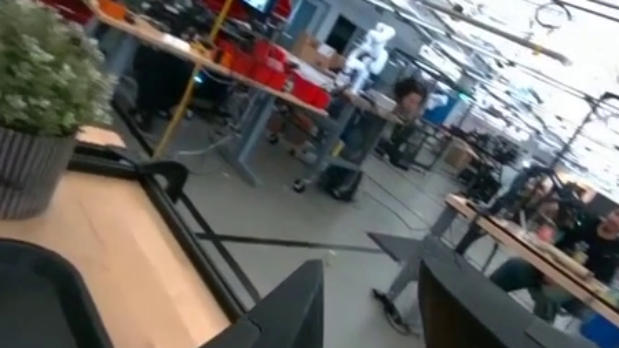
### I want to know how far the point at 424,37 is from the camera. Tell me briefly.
4.71 m from the camera.

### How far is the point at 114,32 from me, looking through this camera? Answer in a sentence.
The camera is 2.52 m from the point at 114,32.

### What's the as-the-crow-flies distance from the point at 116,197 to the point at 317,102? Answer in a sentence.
It's about 2.70 m.

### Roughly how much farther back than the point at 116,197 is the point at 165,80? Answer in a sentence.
My estimate is 2.50 m.

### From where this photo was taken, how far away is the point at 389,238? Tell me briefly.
3.75 m or so.

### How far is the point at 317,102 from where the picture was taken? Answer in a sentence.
I'd say 3.28 m.

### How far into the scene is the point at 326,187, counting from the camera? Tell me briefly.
4.00 m, roughly.

